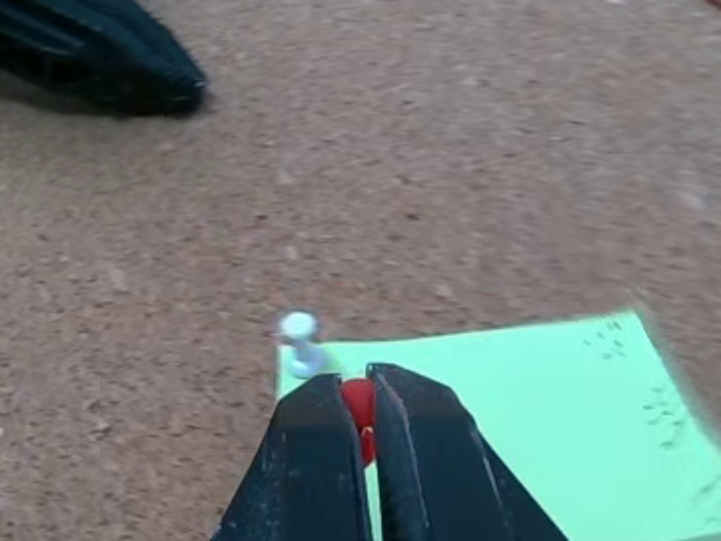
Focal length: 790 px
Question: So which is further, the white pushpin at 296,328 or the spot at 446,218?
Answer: the spot at 446,218

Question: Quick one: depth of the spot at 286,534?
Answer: around 6.6 cm

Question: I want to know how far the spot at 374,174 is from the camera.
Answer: around 20.1 cm

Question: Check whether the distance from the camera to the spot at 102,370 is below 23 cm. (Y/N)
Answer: Y

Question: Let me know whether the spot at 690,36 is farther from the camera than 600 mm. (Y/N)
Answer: N

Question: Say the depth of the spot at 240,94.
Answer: around 22.4 cm

